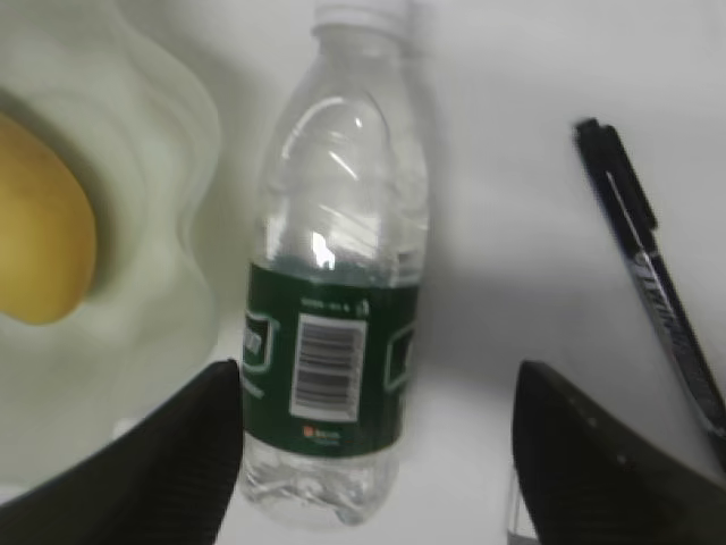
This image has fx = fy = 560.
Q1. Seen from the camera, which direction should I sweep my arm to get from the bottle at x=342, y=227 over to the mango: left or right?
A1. left

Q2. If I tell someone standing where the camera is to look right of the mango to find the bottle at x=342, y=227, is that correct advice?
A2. yes

